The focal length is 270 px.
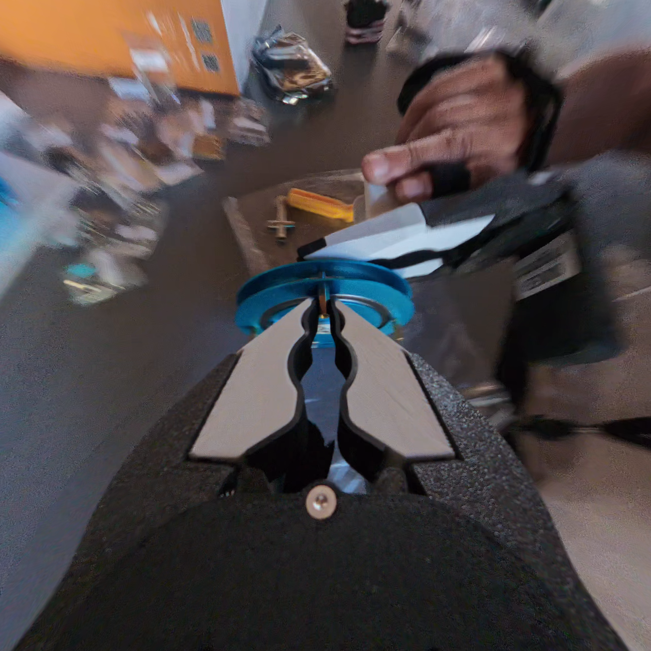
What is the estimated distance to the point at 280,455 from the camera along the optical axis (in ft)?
0.228

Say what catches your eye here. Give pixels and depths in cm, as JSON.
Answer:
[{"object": "tabletop", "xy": [87, 370], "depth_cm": 22.3}]

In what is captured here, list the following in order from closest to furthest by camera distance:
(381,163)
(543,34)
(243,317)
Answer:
(381,163) < (243,317) < (543,34)

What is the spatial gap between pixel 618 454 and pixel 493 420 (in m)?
0.102

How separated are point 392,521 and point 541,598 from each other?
0.023 m

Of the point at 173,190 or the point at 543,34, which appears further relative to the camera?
the point at 543,34

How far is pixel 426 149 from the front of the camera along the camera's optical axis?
5.83 inches

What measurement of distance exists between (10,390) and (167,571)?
27.9 centimetres

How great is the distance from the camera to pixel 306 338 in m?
0.103

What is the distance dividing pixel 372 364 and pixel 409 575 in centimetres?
5.4

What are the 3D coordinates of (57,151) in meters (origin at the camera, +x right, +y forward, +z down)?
(-0.263, 0.268, -0.171)

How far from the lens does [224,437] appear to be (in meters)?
0.067

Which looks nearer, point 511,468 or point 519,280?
point 511,468

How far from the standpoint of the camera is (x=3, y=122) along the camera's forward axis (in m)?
0.265

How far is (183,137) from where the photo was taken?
284 mm

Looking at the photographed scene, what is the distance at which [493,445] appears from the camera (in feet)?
0.216

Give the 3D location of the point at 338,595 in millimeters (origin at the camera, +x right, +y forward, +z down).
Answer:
(2, 41, 40)

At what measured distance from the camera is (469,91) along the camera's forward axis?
6.51 inches
